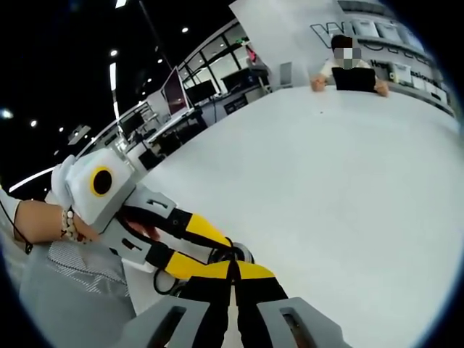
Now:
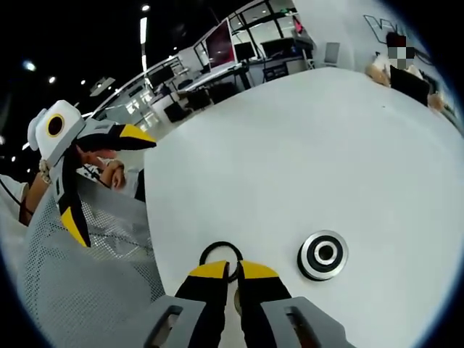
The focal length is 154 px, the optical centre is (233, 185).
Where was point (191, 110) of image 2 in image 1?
[164, 156]
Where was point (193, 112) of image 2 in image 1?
[166, 157]
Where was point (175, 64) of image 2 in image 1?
[145, 109]
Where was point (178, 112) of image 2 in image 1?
[152, 158]
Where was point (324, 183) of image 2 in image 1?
[243, 204]
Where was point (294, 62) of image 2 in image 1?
[253, 92]
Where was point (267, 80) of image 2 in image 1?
[228, 114]
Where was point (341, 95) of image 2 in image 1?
[280, 116]
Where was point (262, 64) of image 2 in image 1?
[223, 101]
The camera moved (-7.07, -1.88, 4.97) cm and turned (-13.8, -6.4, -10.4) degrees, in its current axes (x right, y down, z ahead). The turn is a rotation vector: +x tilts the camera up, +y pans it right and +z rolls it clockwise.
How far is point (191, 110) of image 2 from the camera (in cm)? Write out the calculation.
Same point in image 1: (164, 156)
Lens distortion: too large to triangulate
Depth by eye ≈ 307.9 cm
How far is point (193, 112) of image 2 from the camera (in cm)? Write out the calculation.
Same point in image 1: (166, 157)
Lens distortion: too large to triangulate
Depth by eye ≈ 308.6 cm
